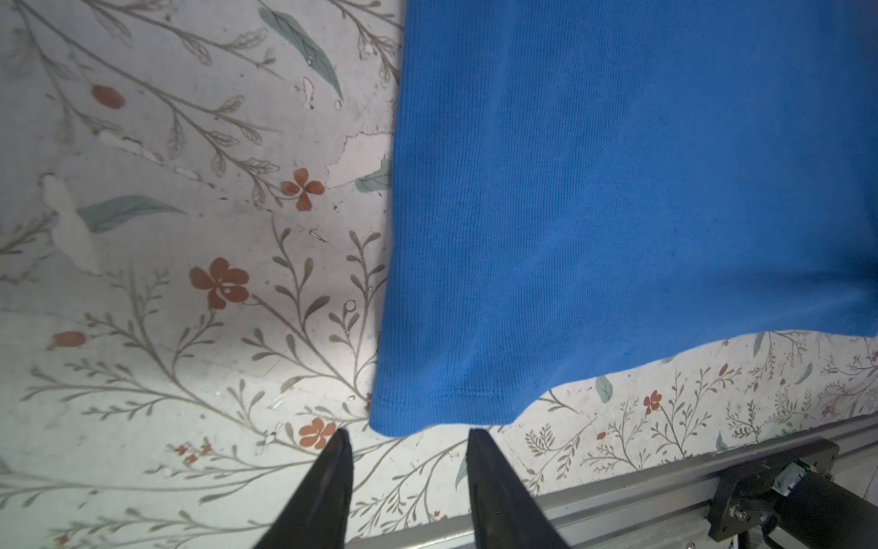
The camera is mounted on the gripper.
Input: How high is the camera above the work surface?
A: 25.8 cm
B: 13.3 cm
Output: B
